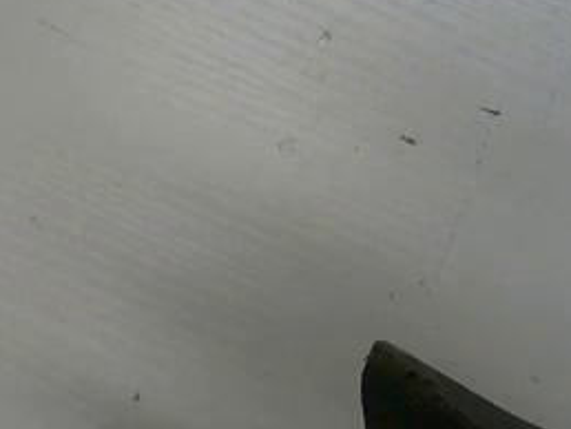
estimated 3D distance, the point at (94, 390) to the point at (98, 80)	9.5 centimeters
camera depth of the point at (94, 390)	26.2 centimeters
the point at (271, 153) observed depth	24.8 centimeters
estimated depth of the point at (38, 414)	26.5 centimeters
the point at (355, 21) distance from lens	24.2 centimeters
depth to the point at (98, 80)	25.1 centimeters
